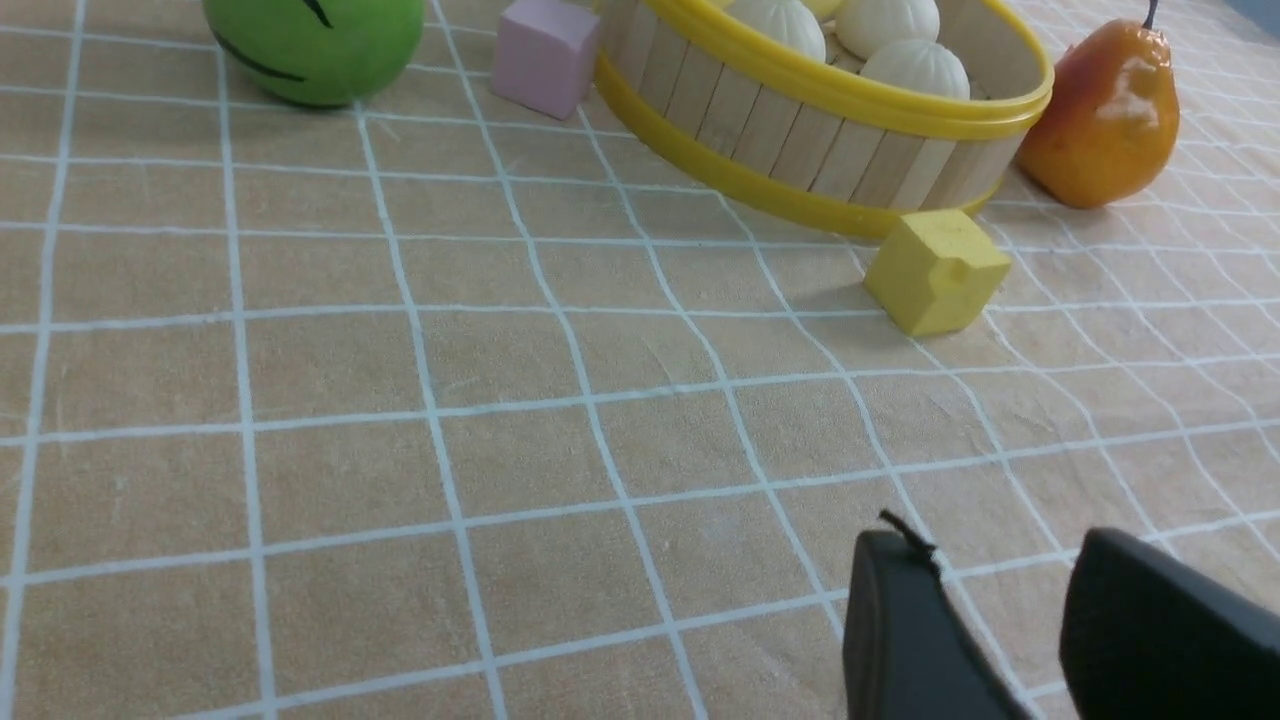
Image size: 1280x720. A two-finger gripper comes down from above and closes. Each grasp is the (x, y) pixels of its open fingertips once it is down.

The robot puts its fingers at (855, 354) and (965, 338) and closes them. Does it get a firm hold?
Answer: No

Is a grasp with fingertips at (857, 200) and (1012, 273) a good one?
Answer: No

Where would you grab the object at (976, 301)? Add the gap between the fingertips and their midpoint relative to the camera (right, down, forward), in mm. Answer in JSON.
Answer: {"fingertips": [[840, 251], [1008, 330]], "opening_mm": 73, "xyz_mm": [111, -32, 360]}

